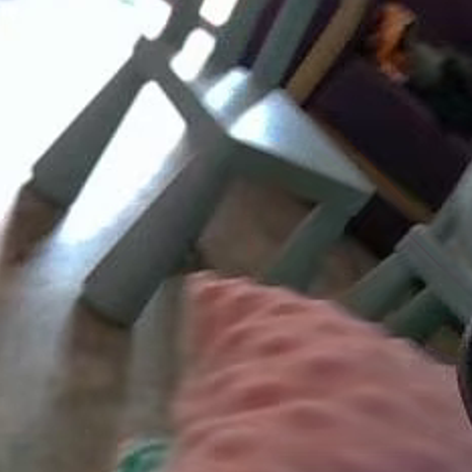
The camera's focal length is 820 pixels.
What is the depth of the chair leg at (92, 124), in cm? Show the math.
True span: about 24.0 cm
Edges: (44, 197), (135, 61)
Span in pixels = sqrt((135 - 44)^2 + (197 - 61)^2) = 164 px
Distance = focal length * true span / span in pixels = 820 * 24.0 / 164 = 120.0 cm
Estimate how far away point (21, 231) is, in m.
1.105
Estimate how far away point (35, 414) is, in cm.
84.6
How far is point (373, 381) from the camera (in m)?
0.211
